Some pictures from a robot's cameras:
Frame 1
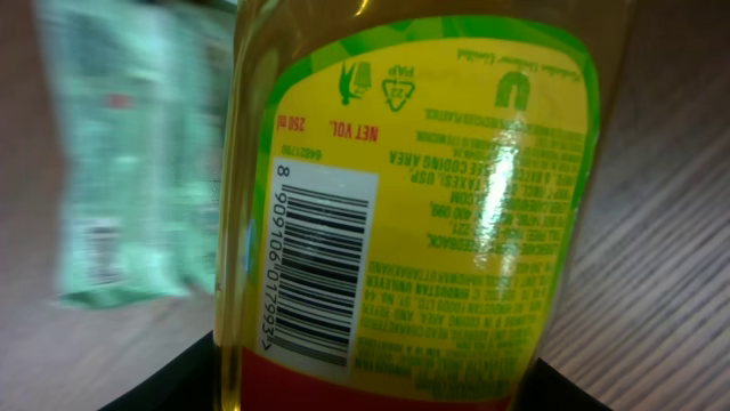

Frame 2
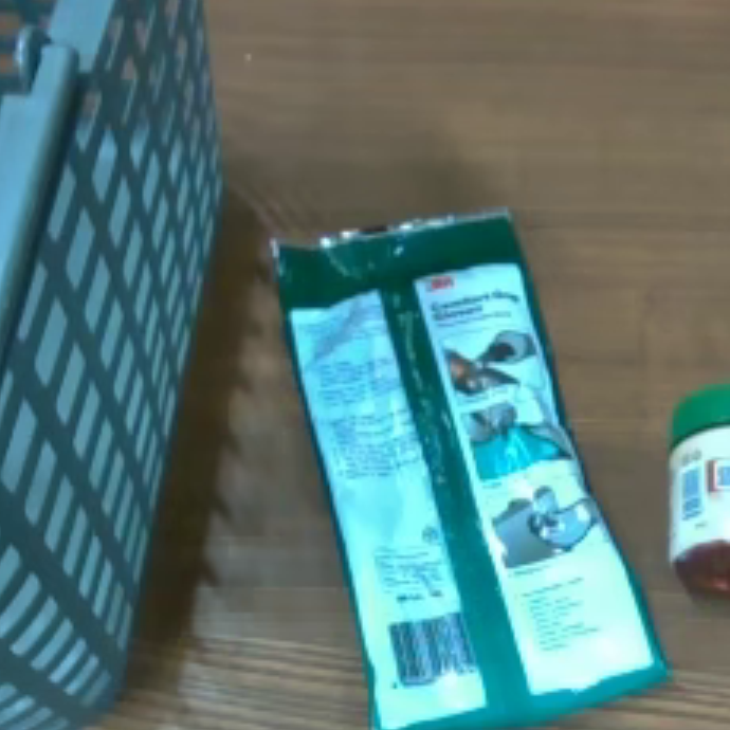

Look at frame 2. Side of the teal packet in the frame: right.
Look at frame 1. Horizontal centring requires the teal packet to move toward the right.
